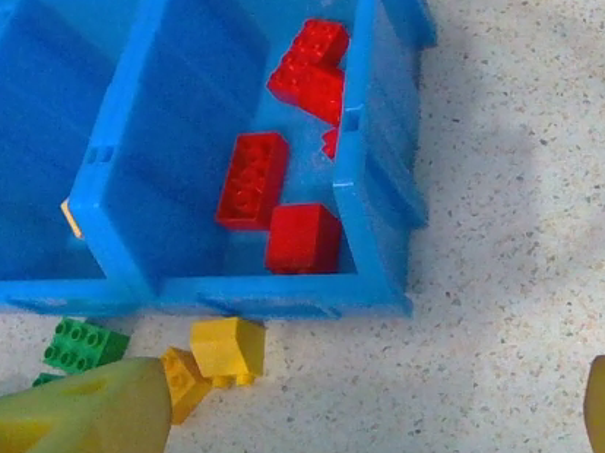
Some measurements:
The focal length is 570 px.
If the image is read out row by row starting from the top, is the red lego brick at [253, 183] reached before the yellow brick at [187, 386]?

yes

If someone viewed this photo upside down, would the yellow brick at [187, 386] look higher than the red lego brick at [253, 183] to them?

yes

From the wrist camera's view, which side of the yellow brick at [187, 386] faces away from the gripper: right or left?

left

